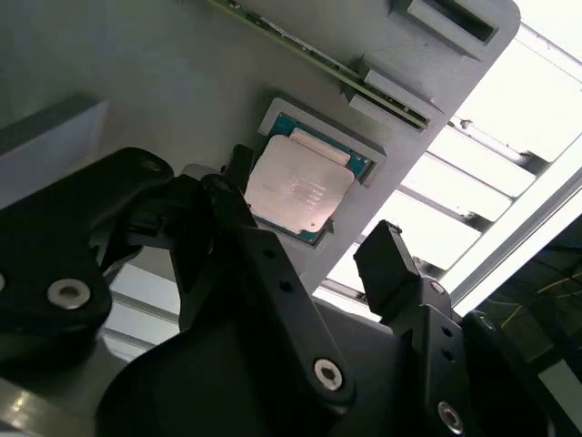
Of the spot at pixel (579, 338) and the spot at pixel (298, 72), which one is farther from the camera?
=> spot at pixel (579, 338)
Looking at this photo, would you say the long thin green memory stick located at (319, 59) is nearer to the camera than the spot at pixel (213, 369)?
=> no
What's the camera's distance to the spot at pixel (378, 166)? [cm] Round it. Just the number.
=> 16
Depth of the spot at pixel (213, 58) from the viewer? [cm] Round it. Just the number.
=> 15
Checking: how far is the spot at pixel (190, 133) from my camera right now? [cm] Round it. Just the number.
=> 17
The spot at pixel (374, 138) — depth? [cm] Round it. Just the number.
=> 17
